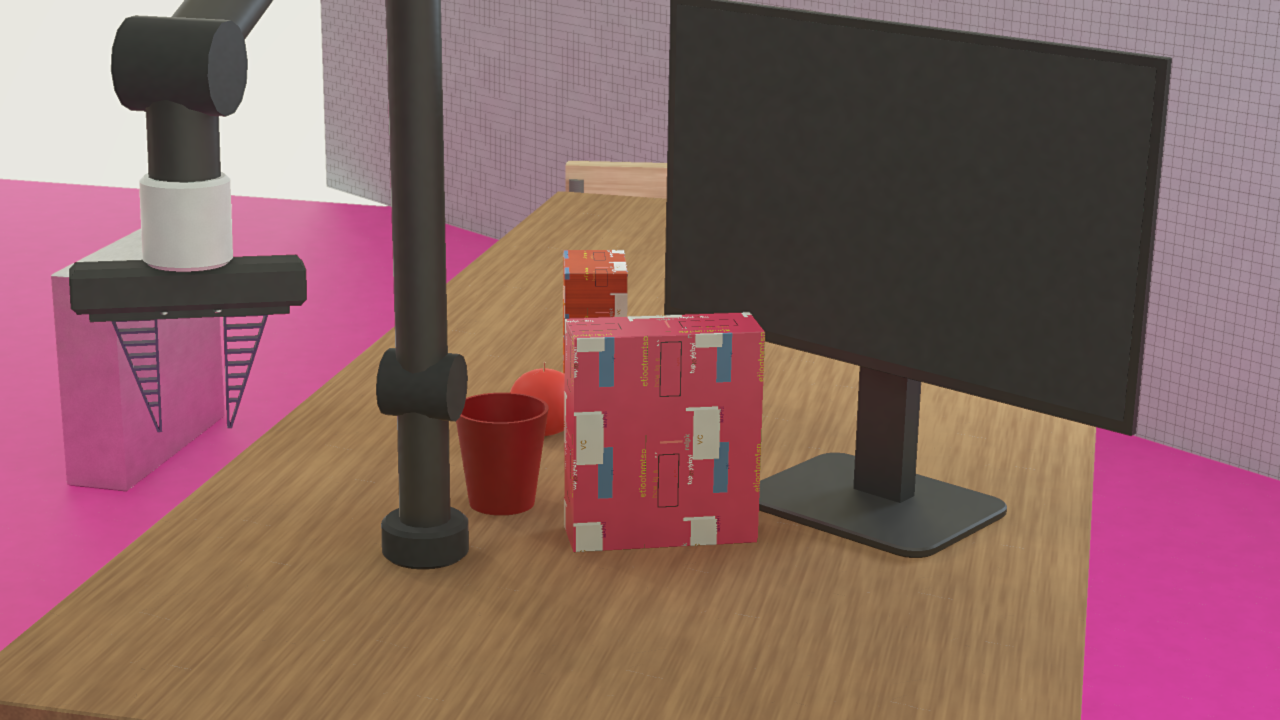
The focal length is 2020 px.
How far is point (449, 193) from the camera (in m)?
6.647
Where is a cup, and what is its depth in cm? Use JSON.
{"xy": [502, 450], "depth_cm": 189.9}
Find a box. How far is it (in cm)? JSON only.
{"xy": [662, 430], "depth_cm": 182.5}
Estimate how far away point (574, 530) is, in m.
1.841
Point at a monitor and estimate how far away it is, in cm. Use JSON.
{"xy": [915, 231], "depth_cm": 185.4}
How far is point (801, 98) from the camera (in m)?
1.906
